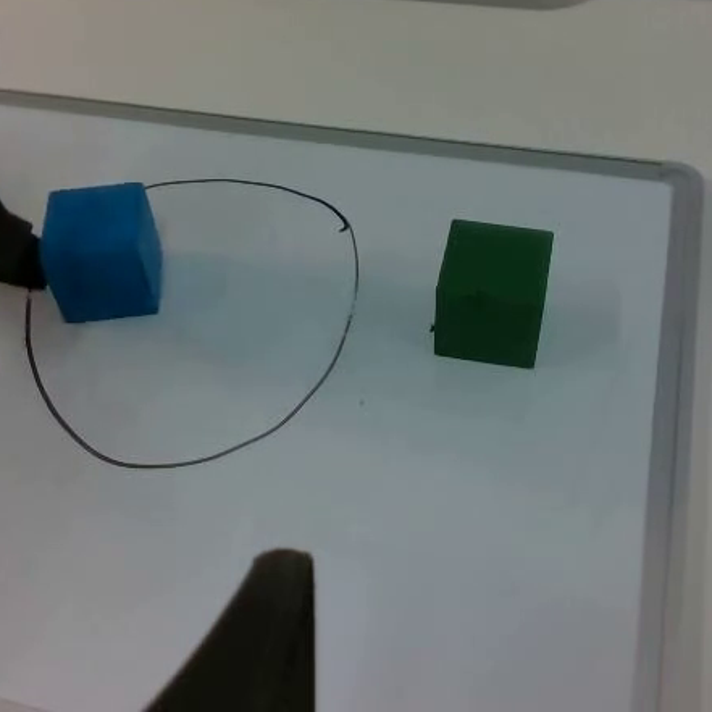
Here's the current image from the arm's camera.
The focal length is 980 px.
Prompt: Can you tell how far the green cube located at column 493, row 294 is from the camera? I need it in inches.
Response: 17.5 inches

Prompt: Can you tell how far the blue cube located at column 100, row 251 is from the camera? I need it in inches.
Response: 18.7 inches

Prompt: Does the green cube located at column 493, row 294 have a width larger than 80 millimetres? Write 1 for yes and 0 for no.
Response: 0

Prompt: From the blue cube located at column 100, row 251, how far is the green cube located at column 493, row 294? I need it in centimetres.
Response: 18.9 centimetres

